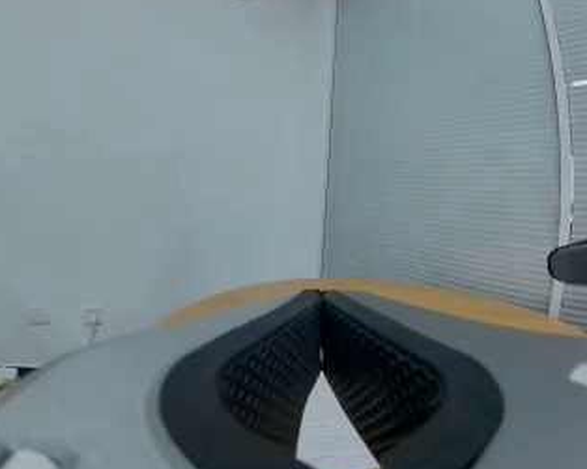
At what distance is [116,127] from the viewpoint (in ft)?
3.736

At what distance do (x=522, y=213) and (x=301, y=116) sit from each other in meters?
1.327

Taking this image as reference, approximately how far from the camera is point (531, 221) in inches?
28.24

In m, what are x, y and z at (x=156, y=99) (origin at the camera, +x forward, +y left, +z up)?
(1.200, 0.685, 0.618)

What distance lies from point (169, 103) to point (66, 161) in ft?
1.808

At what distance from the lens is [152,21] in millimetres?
1084

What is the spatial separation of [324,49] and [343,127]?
1.805ft

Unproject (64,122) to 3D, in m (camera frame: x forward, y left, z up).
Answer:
(1.010, 1.033, 0.430)

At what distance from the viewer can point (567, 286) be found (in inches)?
24.91

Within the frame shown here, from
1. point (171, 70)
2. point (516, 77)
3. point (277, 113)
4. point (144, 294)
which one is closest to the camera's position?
point (516, 77)

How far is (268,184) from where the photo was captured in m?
1.605

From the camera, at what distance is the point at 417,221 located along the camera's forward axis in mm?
1070

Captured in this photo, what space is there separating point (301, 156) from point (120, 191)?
99.4cm

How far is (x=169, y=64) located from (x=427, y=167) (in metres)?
1.315

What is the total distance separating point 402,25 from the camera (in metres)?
0.994

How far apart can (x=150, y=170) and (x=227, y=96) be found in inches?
22.13

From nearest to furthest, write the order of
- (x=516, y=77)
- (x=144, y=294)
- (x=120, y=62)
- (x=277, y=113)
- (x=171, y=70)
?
(x=516, y=77), (x=120, y=62), (x=171, y=70), (x=144, y=294), (x=277, y=113)

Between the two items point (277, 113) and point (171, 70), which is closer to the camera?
point (171, 70)

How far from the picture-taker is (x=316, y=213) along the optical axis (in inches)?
61.00

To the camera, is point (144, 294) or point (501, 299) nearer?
point (501, 299)

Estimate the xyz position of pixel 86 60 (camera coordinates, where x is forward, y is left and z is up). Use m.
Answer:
(0.984, 0.981, 0.729)

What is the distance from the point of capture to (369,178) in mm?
1261

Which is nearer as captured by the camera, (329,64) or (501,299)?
(501,299)
